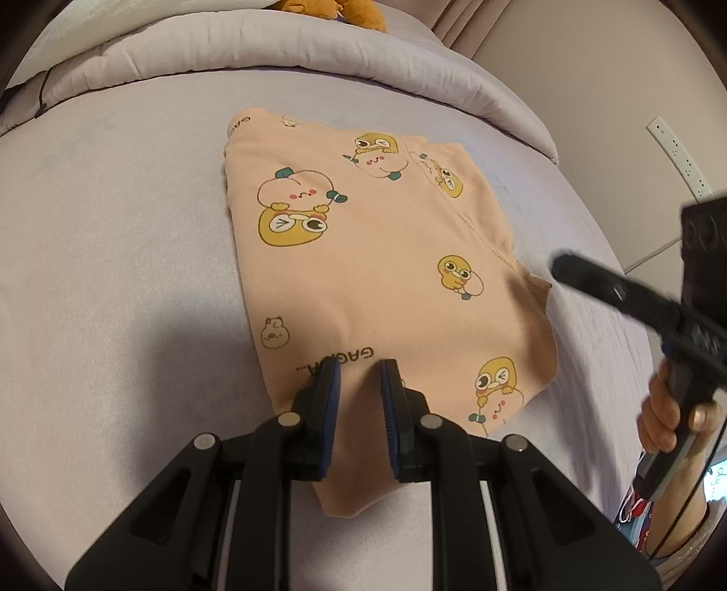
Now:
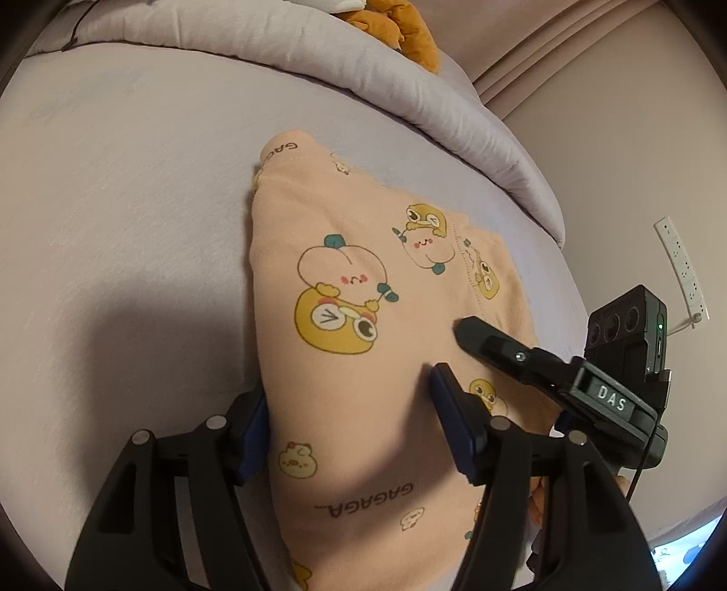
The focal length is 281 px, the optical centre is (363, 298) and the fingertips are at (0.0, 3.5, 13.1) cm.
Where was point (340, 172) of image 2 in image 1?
[287, 127]
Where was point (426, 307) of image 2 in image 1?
[381, 204]
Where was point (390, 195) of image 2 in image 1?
[338, 133]
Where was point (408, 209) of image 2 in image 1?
[356, 140]
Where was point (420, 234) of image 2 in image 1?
[370, 154]
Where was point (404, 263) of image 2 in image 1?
[355, 176]
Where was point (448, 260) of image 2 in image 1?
[402, 168]
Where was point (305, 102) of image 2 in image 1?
[259, 88]
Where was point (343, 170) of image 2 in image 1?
[290, 124]
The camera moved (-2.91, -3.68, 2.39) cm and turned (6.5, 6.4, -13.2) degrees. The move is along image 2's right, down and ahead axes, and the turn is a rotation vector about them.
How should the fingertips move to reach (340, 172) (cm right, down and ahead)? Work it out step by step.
In image 1: (287, 127)
Lens distortion: too large to triangulate
Estimated depth ≈ 14.7 cm
Right of the camera ≈ -1.3 cm
Down from the camera ≈ -7.1 cm
Offset = (right, down, depth) − fingertips = (-1.3, -7.1, 14.7) − (0.0, 3.5, 13.1) = (-1.3, -10.6, 1.6) cm
If I closed now, would that point be between the fingertips? no
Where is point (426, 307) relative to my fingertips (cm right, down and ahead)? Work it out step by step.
In image 1: (381, 204)
Lens distortion: small
With the camera's turn undone = (381, 204) rotated by (-6.5, -6.4, 13.2) degrees = (366, 241)
Parallax in y = 241 − 307 = -66 px
Pixels from centre = 241 − 298 = -57 px
Depth = (focal length × move down − pixels from centre × move ahead) ÷ parallax = (281 × (-3.68) − (-57) × 2.39) ÷ (-66) = (-1034.08 − (-136.23)) ÷ (-66) = -897.85 ÷ (-66) = 13.6 cm
Right of the camera = (x − centre x) × depth ÷ focal length = (426 − 363) × 13.6 ÷ 281 = 3.0 cm
Down from the camera = (y − centre y) × depth ÷ focal length = (307 − 298) × 13.6 ÷ 281 = 0.4 cm
Offset = (right, down, depth) − fingertips = (3.0, 0.4, 13.6) − (0.0, 3.5, 13.1) = (3.0, -3.1, 0.5) cm
If I closed now, would that point be between the fingertips? no
